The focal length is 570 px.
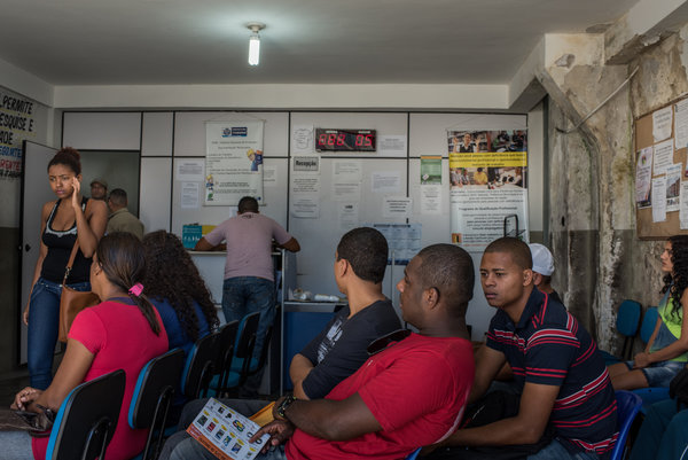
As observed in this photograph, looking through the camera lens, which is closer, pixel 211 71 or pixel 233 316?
pixel 233 316

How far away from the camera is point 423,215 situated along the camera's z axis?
639 centimetres

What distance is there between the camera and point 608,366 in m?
3.38

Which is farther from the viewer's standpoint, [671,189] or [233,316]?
[233,316]

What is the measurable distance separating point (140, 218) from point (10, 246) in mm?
1377

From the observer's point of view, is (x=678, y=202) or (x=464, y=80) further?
(x=464, y=80)

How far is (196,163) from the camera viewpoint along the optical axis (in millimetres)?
6492

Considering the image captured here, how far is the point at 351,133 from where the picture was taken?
6.42 m

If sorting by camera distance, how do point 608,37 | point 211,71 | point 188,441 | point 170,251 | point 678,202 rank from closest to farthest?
point 188,441 < point 170,251 < point 678,202 < point 608,37 < point 211,71

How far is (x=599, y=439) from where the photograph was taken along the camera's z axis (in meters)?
1.78

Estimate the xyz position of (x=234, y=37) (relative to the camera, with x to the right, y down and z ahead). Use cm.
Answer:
(-91, -159, 474)

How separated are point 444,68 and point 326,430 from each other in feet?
15.2

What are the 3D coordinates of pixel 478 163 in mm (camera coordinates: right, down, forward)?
(1494, -737, 6348)

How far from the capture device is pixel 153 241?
2.86m

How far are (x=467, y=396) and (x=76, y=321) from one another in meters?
1.19

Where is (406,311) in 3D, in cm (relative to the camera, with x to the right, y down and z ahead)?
(18, 24, 168)

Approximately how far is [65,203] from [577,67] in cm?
387

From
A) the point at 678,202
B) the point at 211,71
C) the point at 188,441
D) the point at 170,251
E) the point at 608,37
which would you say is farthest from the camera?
the point at 211,71

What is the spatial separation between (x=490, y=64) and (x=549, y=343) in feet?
13.6

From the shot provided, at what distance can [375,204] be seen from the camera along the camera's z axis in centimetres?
640

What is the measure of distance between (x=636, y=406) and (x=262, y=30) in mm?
3891

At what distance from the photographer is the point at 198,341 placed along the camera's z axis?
238cm

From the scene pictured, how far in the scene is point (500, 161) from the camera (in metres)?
6.34
